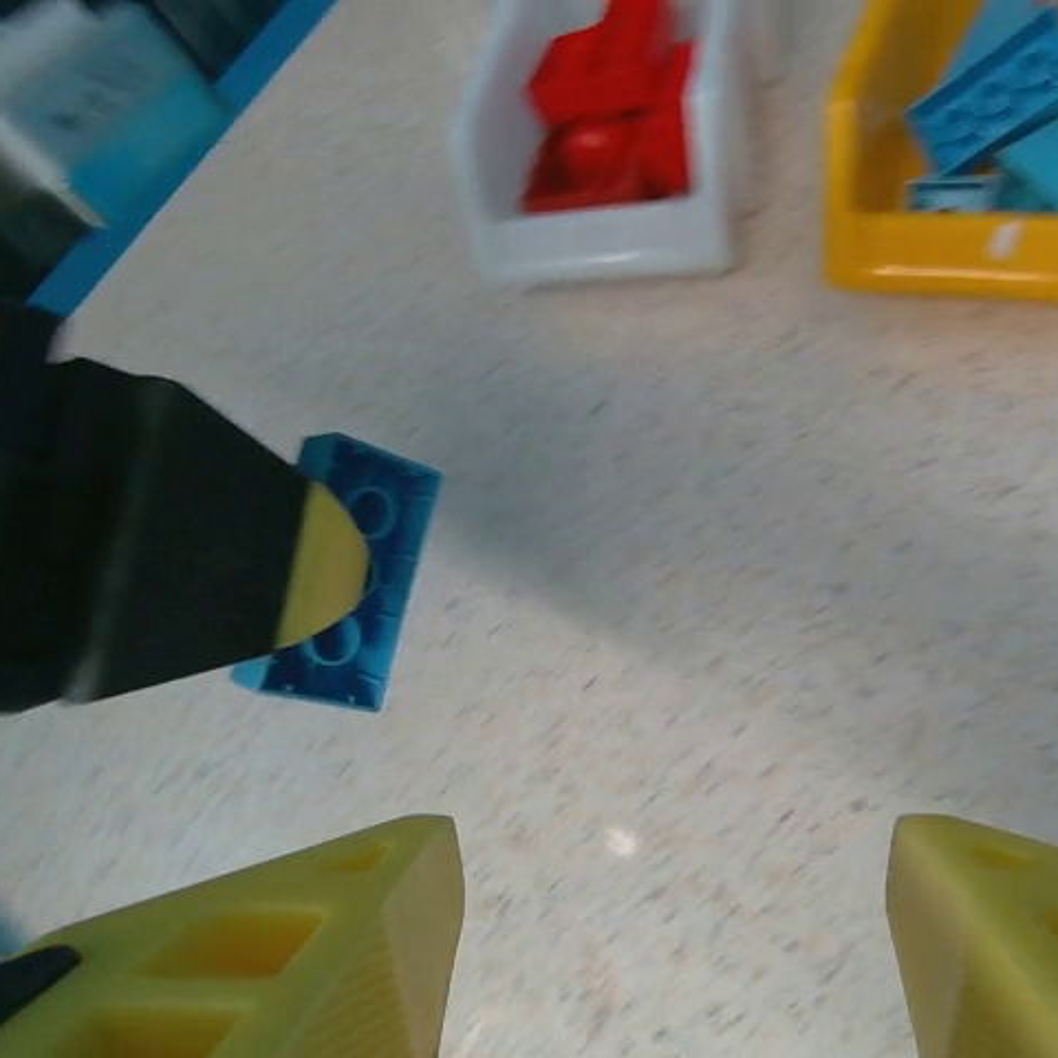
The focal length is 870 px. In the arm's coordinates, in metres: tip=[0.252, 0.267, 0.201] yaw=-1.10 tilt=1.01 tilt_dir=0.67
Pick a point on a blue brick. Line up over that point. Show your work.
Blue brick: at (1032, 78)
Where the gripper would land: (862, 964)
Offset right in the image ≈ 0.105 m
Offset up in the image ≈ 0.296 m
Image right, in the arm's axes = (cos(yaw), sin(yaw)) = (cos(-1.10), sin(-1.10)) = (0.454, -0.891)
Image up, in the arm's axes = (-sin(yaw), cos(yaw)) = (0.891, 0.454)
Move = offset right × image right + offset up × image up = 0.105 × (0.454, -0.891) + 0.296 × (0.891, 0.454) = (0.311, 0.041) m
New position = tip + move = (0.252, 0.267) + (0.311, 0.041) = (0.563, 0.308) m
Length of the move = √(0.311² + 0.041²) = 0.314 m
Lined up before the move (within 0.02 m)? 0.314 ≥ 0.02, so no
